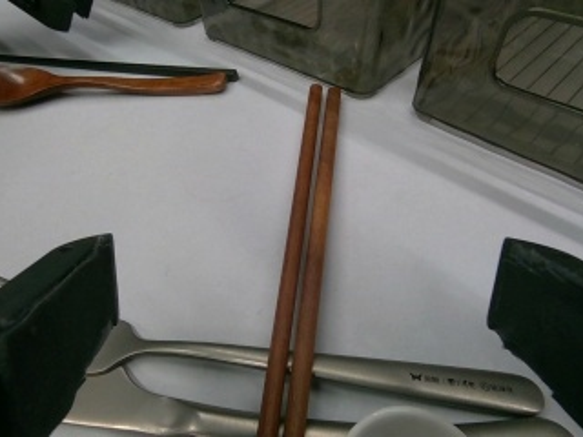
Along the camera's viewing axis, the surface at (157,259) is 16.3 cm out.
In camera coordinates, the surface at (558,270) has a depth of 7.3 cm.
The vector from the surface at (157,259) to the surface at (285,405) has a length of 7.9 cm.
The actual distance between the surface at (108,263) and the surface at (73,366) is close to 2.0 cm.
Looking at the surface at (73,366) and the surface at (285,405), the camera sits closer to the surface at (73,366).
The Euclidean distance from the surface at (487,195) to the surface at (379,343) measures 8.7 cm.
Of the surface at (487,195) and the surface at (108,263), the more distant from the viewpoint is the surface at (487,195).
